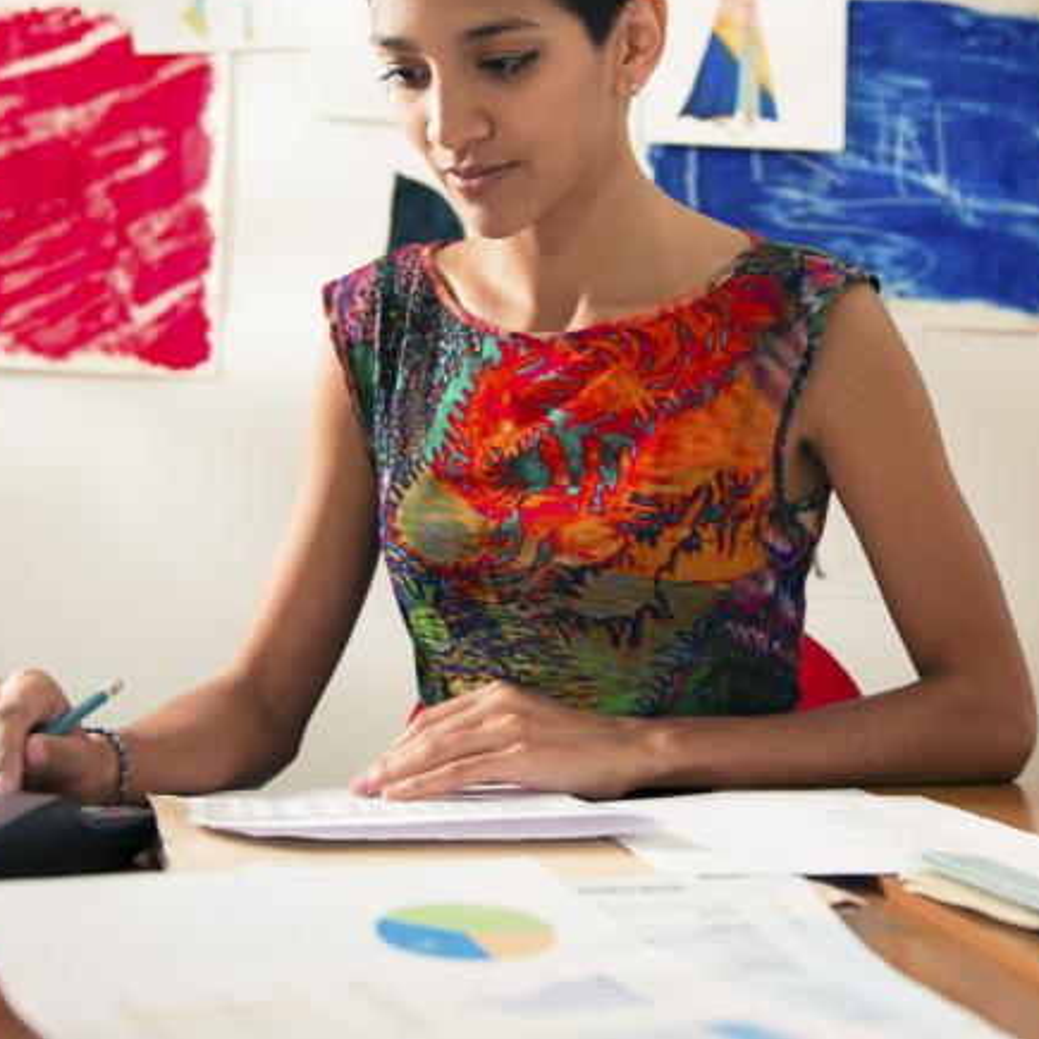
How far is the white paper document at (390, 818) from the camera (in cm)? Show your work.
Endpoints: (188, 818), (646, 818)
Actual size ≈ 22.6 cm
Size in the image = 646 - 188 = 458 px
Focal length ≈ 1890 px
Depth = focal length * actual size / size in the image = 1890 * 22.6 / 458 = 93.3 cm
